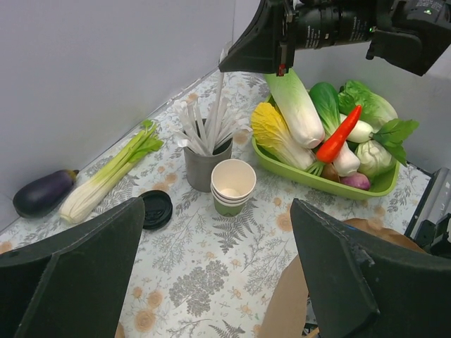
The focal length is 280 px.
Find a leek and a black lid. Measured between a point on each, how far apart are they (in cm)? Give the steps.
Leek: pixel (89, 193), depth ~ 63.2 cm
Black lid: pixel (157, 201), depth ~ 64.1 cm
Gap in the image plane ~ 15.5 cm
Depth gap = 64.1 - 63.2 = 0.9 cm
Total distance = sqrt(gap in the image plane**2 + depth gap**2) = sqrt(15.5**2 + 0.9**2) = 15.5 cm
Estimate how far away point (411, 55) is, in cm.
31.2
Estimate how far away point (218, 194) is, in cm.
54.2
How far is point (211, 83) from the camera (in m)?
0.891
